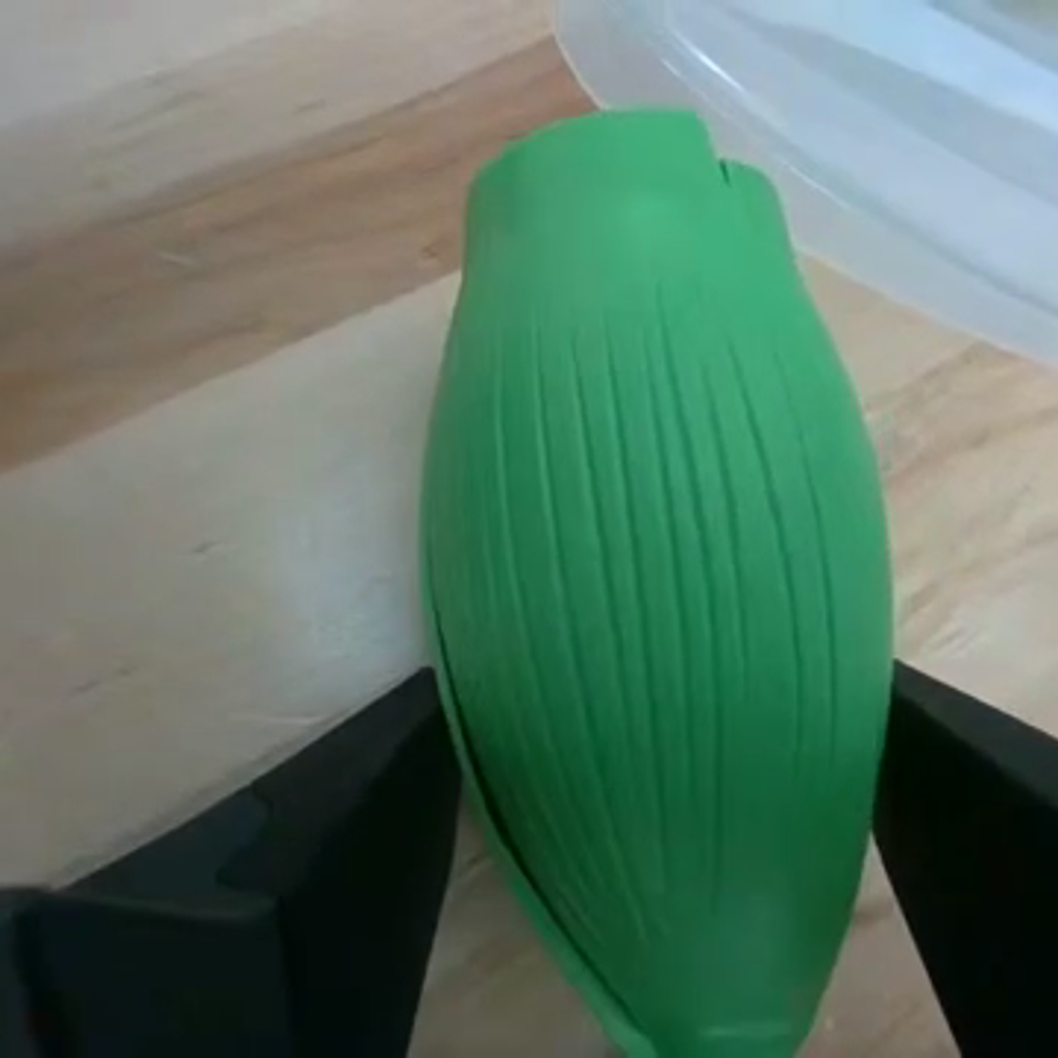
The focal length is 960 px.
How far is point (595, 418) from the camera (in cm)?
8.1
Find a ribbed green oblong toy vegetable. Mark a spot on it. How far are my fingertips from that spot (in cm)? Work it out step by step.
Where the fingertips would meet: at (653, 705), depth ≈ 11.0 cm
Ribbed green oblong toy vegetable: at (656, 542), depth ≈ 7.8 cm
Ahead = object depth - fingertip depth = 7.8 - 11.0 = -3.2 cm
Right of the fingertips ≈ -0.3 cm
Down from the fingertips ≈ -1.9 cm
Straight-line distance = √(ahead² + right² + down²) = √((-3.2)² + (-0.3)² + (-1.9)²) = 3.7 cm
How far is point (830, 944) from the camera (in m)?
0.087
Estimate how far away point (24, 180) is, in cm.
12.1
